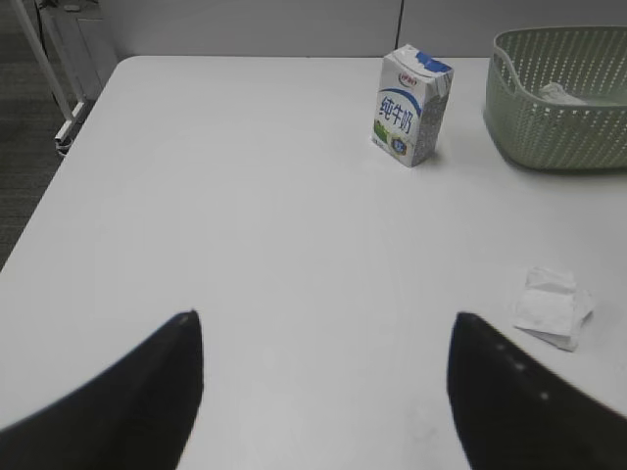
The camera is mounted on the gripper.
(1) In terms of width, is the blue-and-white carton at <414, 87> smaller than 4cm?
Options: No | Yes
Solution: No
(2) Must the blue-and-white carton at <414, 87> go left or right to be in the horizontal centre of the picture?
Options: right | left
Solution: left
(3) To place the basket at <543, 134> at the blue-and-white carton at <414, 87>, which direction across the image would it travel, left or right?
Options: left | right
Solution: left
